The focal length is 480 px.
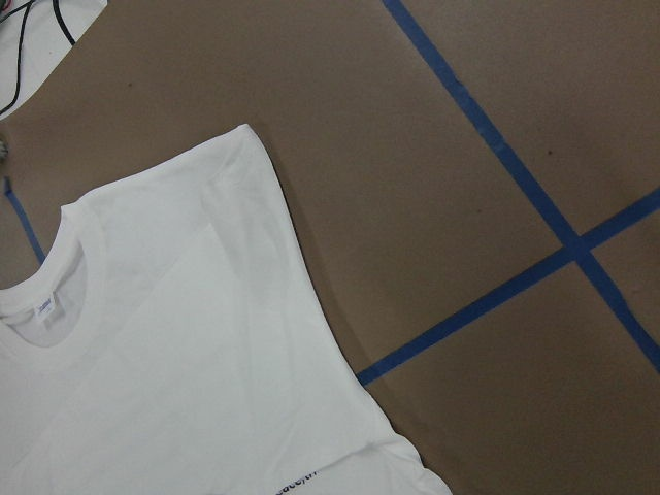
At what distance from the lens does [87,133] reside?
1.474 ft

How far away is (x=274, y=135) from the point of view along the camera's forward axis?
0.371 m

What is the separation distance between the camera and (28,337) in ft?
1.584

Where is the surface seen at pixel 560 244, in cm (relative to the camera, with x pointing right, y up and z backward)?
(14.1, 0.1, -29.3)

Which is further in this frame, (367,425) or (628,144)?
(367,425)

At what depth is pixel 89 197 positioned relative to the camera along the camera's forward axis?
44.4 centimetres

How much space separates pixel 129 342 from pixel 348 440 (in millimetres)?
218

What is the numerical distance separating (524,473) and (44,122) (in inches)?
20.27

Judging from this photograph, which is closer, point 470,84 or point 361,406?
point 470,84

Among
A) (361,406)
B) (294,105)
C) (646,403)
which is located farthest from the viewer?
(294,105)

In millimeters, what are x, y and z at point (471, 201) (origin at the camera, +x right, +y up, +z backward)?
(92, 29, -313)

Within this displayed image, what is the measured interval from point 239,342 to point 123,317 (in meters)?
0.127

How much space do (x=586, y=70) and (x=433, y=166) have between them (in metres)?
0.105

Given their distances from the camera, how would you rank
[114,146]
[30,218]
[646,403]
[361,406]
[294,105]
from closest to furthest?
1. [646,403]
2. [361,406]
3. [294,105]
4. [114,146]
5. [30,218]

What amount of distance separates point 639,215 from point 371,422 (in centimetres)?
21.4

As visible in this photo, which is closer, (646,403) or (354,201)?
(646,403)

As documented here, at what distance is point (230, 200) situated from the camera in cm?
38.2

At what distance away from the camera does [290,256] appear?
361 millimetres

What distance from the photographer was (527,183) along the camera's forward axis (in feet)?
0.983

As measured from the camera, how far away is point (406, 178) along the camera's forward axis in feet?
1.082

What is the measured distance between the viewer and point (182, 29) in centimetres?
40.6

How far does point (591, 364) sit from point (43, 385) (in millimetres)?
486

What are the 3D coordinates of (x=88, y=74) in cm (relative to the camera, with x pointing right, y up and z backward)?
(-22.9, 16.1, -44.9)
